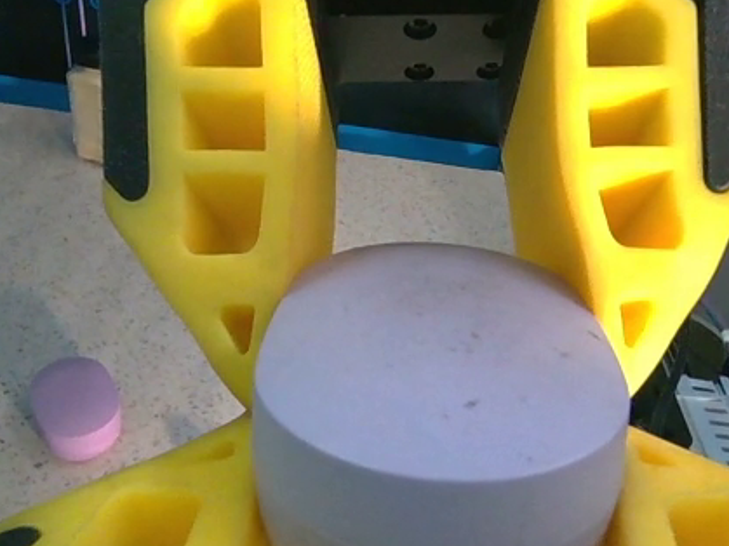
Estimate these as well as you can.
Question: how far away is the spot at column 707, row 110 from the camera in this shot
Answer in inches.
Answer: roughly 3.3 in

Question: depth check: the spot at column 258, row 447 vs the spot at column 234, row 240, which is farther
Answer: the spot at column 234, row 240

Question: Say whether the spot at column 611, row 299 sits closer to the lens than the spot at column 108, row 367 does. Answer yes or no.
Answer: yes

